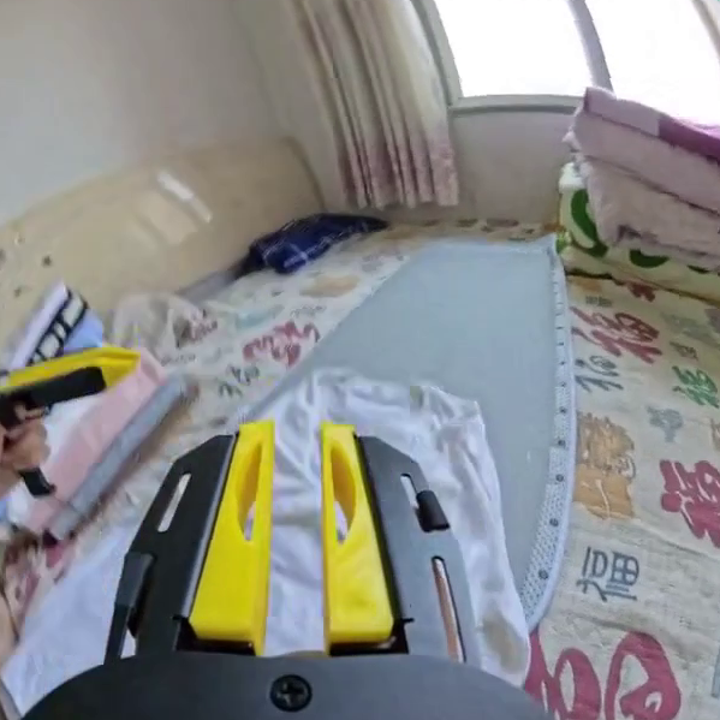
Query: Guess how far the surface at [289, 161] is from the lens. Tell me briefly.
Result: About 74.2 in.
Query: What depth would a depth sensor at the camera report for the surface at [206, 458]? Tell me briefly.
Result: 3.5 in.
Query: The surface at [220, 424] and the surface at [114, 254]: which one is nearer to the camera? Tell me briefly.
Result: The surface at [220, 424] is closer to the camera.
